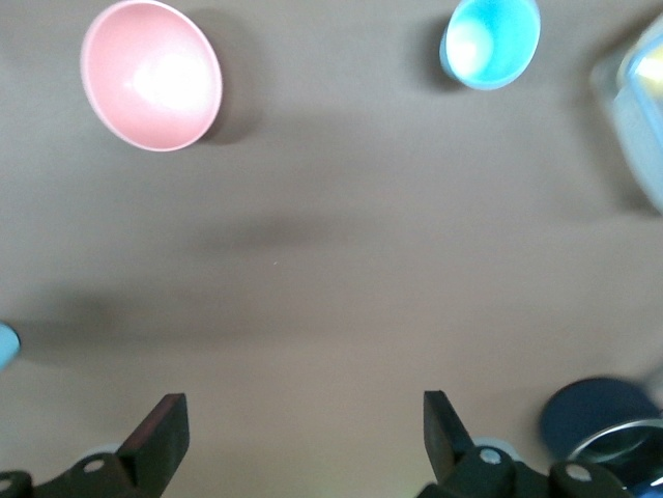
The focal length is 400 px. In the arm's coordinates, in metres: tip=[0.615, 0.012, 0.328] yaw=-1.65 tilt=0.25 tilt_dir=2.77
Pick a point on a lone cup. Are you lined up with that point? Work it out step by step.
Lone cup: at (491, 40)
Where the gripper would land: (342, 203)
Offset right in the image ≈ 0.150 m
Offset up in the image ≈ 0.170 m
Image right, in the arm's axes = (cos(yaw), sin(yaw)) = (cos(-1.65), sin(-1.65)) = (-0.079, -0.997)
Image up, in the arm's axes = (-sin(yaw), cos(yaw)) = (0.997, -0.079)
Move = offset right · image right + offset up · image up = 0.150 · (-0.079, -0.997) + 0.170 · (0.997, -0.079) = (0.158, -0.163) m
Goal = tip + move = (0.615, 0.012) + (0.158, -0.163) = (0.773, -0.151) m
Distance to move = √(0.158² + (-0.163)²) = 0.227 m
Lined up (within 0.02 m)? 0.227 ≥ 0.02, so no
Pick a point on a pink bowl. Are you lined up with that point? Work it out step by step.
Pink bowl: at (152, 75)
Where the gripper would land: (342, 203)
Offset right in the image ≈ -0.201 m
Offset up in the image ≈ 0.142 m
Image right, in the arm's axes = (cos(yaw), sin(yaw)) = (cos(-1.65), sin(-1.65)) = (-0.079, -0.997)
Image up, in the arm's axes = (-sin(yaw), cos(yaw)) = (0.997, -0.079)
Move = offset right · image right + offset up · image up = -0.201 · (-0.079, -0.997) + 0.142 · (0.997, -0.079) = (0.157, 0.189) m
Goal = tip + move = (0.615, 0.012) + (0.157, 0.189) = (0.772, 0.201) m
Distance to move = √(0.157² + 0.189²) = 0.246 m
Lined up (within 0.02 m)? 0.246 ≥ 0.02, so no
